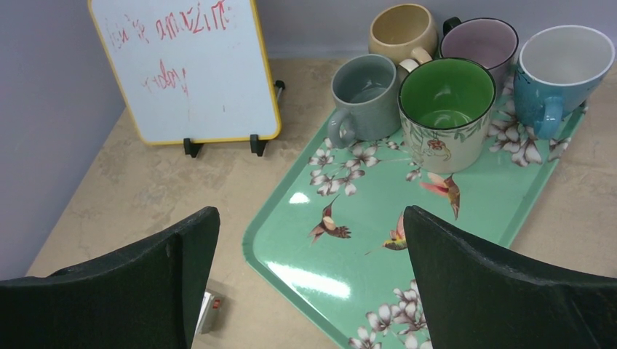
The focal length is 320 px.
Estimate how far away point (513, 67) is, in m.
0.431
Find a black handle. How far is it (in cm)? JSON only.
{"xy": [452, 22], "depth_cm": 43.0}
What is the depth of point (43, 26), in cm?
62.7
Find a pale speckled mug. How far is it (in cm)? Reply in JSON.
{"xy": [365, 80], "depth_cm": 46.9}
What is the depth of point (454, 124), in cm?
41.6
